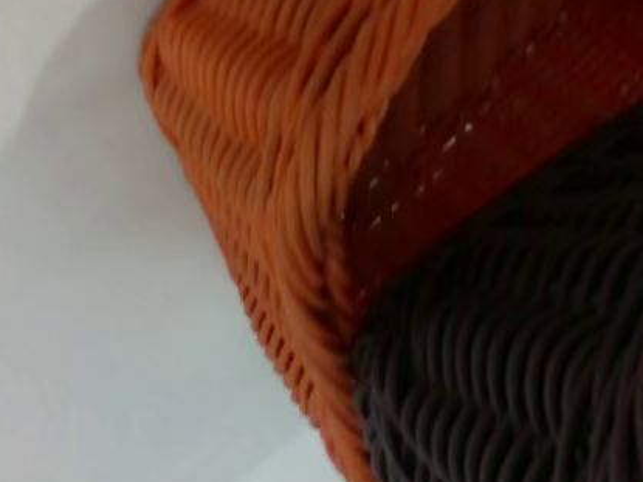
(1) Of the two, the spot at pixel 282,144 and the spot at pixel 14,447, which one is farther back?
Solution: spot at pixel 14,447
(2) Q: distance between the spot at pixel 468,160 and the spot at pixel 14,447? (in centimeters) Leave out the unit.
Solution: 19.1
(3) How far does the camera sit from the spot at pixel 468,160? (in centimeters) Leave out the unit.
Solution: 36.3
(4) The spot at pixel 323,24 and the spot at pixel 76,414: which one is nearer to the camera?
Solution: spot at pixel 323,24
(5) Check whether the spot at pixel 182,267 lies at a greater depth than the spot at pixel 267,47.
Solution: yes
